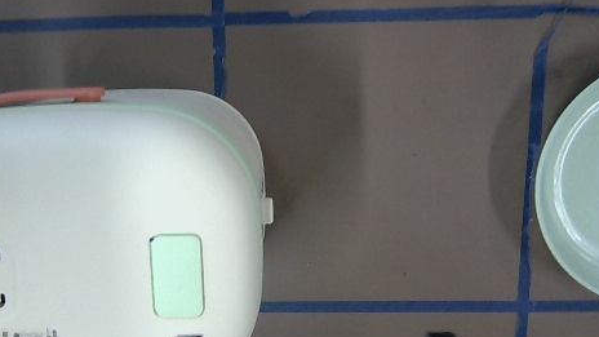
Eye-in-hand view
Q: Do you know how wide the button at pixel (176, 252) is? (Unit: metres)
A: About 0.025 metres.
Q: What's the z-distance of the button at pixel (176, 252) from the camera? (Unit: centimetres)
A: Somewhere near 29.7 centimetres.
